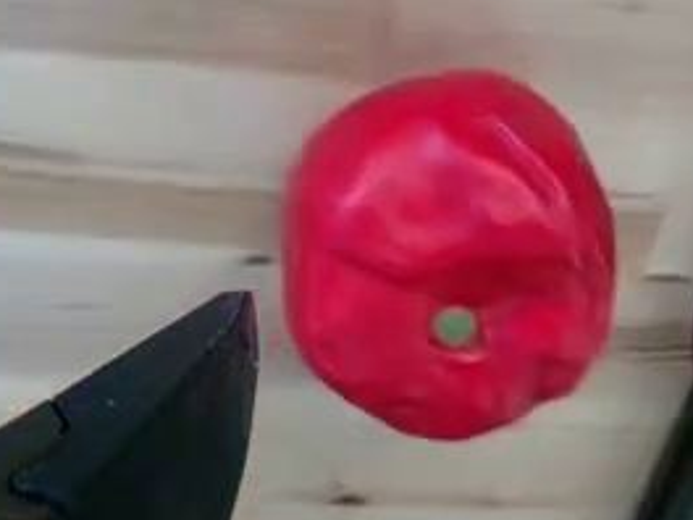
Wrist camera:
- From the camera, how far is the loose red fruit? Tell me briefly.
- About 14 centimeters.
- Judging by the image, how wide do you think the loose red fruit is? Tell me briefly.
- About 6 centimeters.
